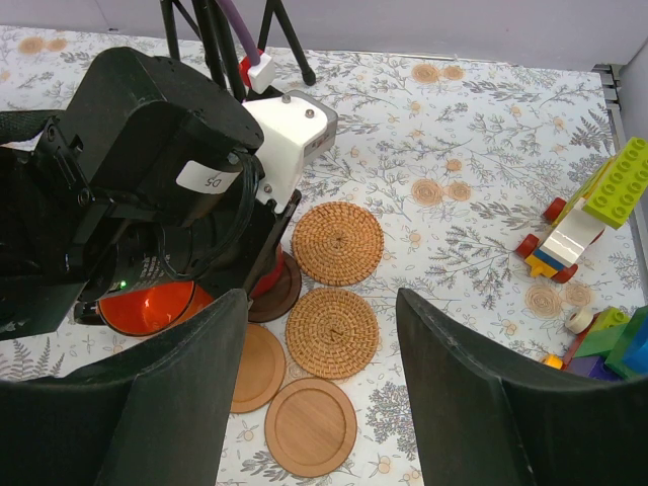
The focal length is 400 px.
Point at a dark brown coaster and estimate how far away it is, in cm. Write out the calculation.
Position in the image: (277, 301)
Edges: (261, 322), (297, 265)
Apparent size = √((297 - 261)² + (322 - 265)²) = 67 px
Actual size ≈ 7.4 cm
Depth = focal length · actual size / apparent size = 400 · 7.4 / 67 = 44.2 cm
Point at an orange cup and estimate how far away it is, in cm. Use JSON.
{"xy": [143, 313], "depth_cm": 38.3}
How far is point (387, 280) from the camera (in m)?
0.45
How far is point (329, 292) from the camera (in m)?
0.44
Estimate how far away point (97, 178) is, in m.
0.15
